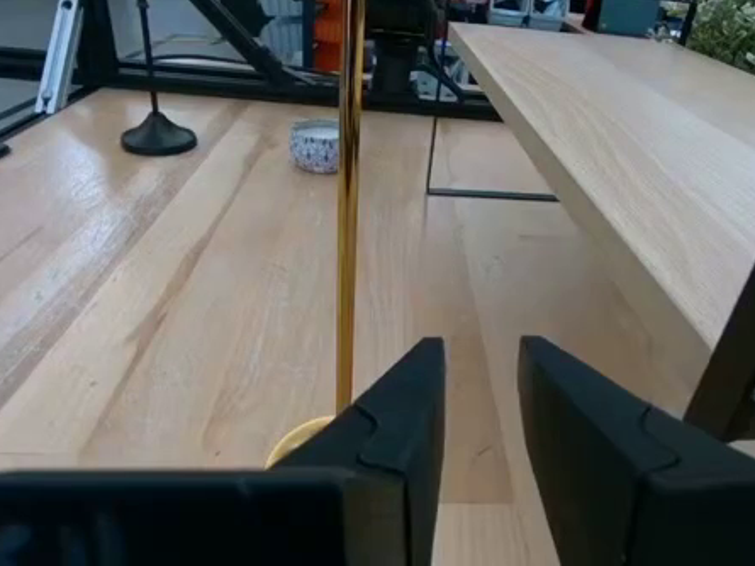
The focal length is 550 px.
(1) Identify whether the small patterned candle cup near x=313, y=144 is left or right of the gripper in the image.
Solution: left
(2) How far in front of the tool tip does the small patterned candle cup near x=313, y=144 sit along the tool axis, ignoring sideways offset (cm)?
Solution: approx. 40.8 centimetres
